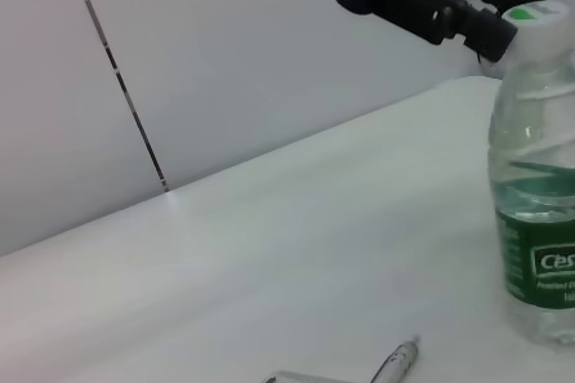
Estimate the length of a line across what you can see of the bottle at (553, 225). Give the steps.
True size ≈ 17.8 cm
Edge pixels: (533, 2), (565, 346)
Size in pixels = sqrt((565 - 533)^2 + (346 - 2)^2) = 345 px
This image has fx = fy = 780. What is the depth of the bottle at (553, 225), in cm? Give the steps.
Distance from the camera = focal length * true size / size in pixels = 780 * 17.8 / 345 = 40.2 cm
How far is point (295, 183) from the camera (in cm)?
76.3
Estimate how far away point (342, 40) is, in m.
0.875
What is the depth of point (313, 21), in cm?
85.4
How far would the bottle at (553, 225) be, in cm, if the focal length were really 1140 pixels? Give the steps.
Distance from the camera = focal length * true size / size in pixels = 1140 * 17.8 / 345 = 58.8 cm
